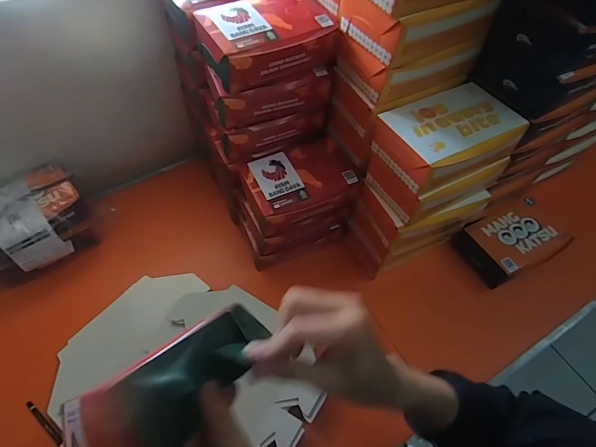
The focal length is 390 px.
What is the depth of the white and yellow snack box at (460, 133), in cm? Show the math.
Edges: (386, 164), (506, 105)
Physical size ≈ 18.6 cm
Size in pixels = √((506 - 386)² + (164 - 105)²) = 134 px
Distance = focal length × physical size / size in pixels = 390 × 18.6 / 134 = 54.1 cm
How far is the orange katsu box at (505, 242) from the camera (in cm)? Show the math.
Edges: (451, 243), (572, 238)
Physical size ≈ 22.7 cm
Size in pixels = √((572 - 451)² + (243 - 238)²) = 121 px
Distance = focal length × physical size / size in pixels = 390 × 22.7 / 121 = 73.2 cm
